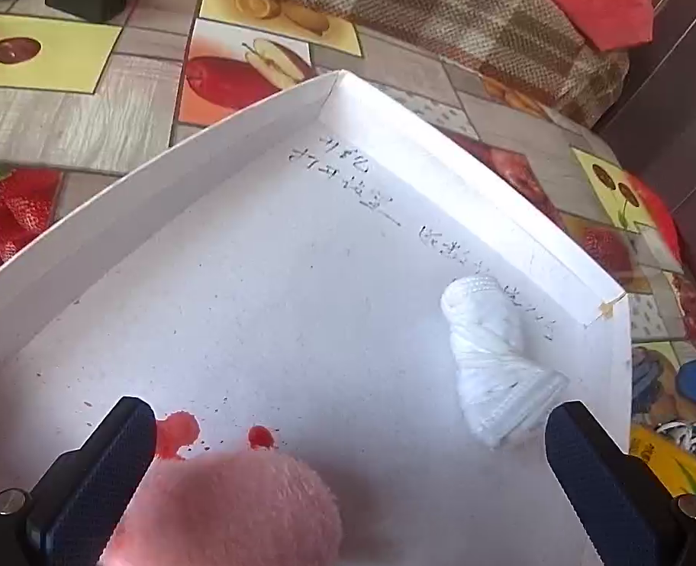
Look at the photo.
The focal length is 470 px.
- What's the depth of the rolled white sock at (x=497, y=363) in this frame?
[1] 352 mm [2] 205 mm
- [2] 205 mm
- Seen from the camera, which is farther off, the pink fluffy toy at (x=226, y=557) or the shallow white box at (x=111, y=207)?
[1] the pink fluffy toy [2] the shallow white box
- [2] the shallow white box
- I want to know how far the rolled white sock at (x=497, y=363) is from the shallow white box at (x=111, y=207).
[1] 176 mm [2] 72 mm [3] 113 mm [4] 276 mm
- [1] 176 mm
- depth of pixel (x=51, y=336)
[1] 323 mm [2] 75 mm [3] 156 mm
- [3] 156 mm
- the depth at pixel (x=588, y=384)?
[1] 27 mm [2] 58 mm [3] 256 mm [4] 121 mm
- [3] 256 mm
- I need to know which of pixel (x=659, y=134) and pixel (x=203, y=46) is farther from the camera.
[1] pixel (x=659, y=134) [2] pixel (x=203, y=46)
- [1] pixel (x=659, y=134)
